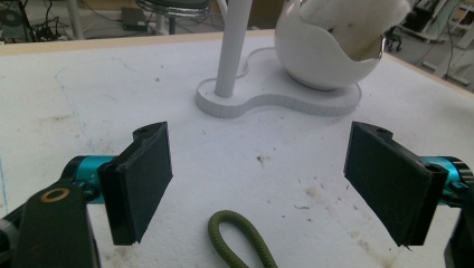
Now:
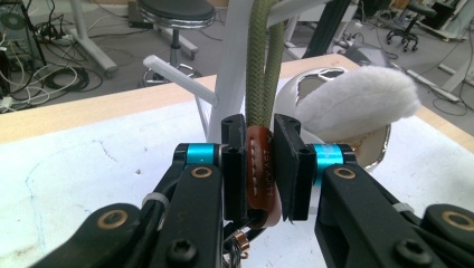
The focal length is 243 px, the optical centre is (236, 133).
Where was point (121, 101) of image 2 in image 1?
[133, 39]
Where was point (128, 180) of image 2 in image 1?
[148, 83]
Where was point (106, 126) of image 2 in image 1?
[123, 50]
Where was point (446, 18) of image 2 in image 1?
[426, 21]
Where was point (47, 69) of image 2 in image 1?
hidden
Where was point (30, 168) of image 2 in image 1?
[58, 70]
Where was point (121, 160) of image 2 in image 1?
[140, 71]
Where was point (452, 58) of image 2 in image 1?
[434, 56]
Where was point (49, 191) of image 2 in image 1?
[78, 85]
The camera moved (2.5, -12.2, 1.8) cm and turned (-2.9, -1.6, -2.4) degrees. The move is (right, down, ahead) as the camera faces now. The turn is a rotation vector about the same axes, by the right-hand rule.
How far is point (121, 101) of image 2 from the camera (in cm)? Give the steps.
Match in image 1: (133, 39)
Lens distortion: small
Without the rotation = (133, 39) rotated by (2.9, 1.6, 2.4) degrees = (143, 22)
Disparity in y = 22 - 101 = -79 px
Pixels from centre = 22 - 133 = -111 px
Depth = (focal length × move down - pixels from centre × move ahead) / disparity = (243 × (-12.2) - (-111) × 1.8) / (-79) = (-2964.6 - (-199.8)) / (-79) = -2764.8 / (-79) = 35.0 cm
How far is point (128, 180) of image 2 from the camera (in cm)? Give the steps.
Match in image 1: (148, 83)
Lens distortion: small
Without the rotation = (148, 83) rotated by (2.9, 1.6, 2.4) degrees = (157, 67)
Disparity in y = 67 - 180 = -113 px
Pixels from centre = 67 - 133 = -66 px
Depth = (focal length × move down - pixels from centre × move ahead) / disparity = (243 × (-12.2) - (-66) × 1.8) / (-113) = (-2964.6 - (-118.8)) / (-113) = -2845.8 / (-113) = 25.2 cm
